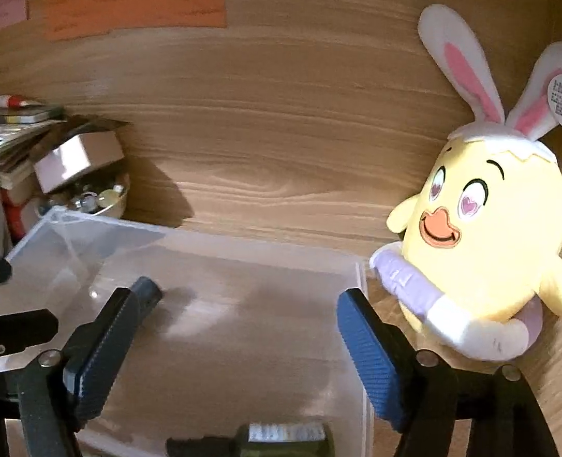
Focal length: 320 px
Query: The spot at pixel (430, 30) is how far from the camera? (Unit: cm)
Result: 21.1 cm
Query: Please report the distance between the lens and the spot at pixel (482, 337). (Unit: cm)
Result: 17.3 cm
Query: Please verify whether the lens is less than 10 cm from the spot at pixel (289, 10). True or false?
Result: False
Query: Has the spot at pixel (146, 368) got more than 10 cm of space between it and the camera? True or false?
Result: True
Query: Tell me the distance between the camera and the spot at pixel (174, 450). (Unit: cm)
Result: 14.6 cm
Query: Along the viewing direction, how far away is the spot at pixel (396, 63)? (Unit: cm)
Result: 24.6 cm
Query: Give the depth of the spot at pixel (14, 62) relative to the camera. (Unit: cm)
Result: 24.9 cm
